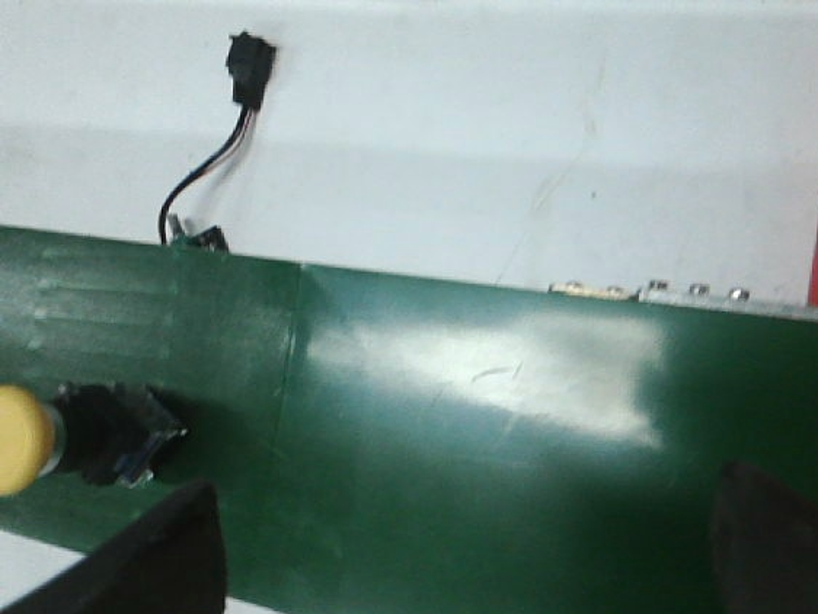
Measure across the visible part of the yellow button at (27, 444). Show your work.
Real size ≈ 3.4 cm
Opposite edges: (27, 392), (27, 486)
Size in pixels = 486 - 392 = 94 px
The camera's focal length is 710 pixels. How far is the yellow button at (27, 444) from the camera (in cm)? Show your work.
Depth = focal length × real size / size in pixels = 710 × 3.4 / 94 = 25.7 cm
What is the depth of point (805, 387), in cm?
24.3
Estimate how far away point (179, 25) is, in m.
0.42
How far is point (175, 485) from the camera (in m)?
0.31
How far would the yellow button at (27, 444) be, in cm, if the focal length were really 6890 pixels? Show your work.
Depth = focal length × real size / size in pixels = 6890 × 3.4 / 94 = 249.2 cm
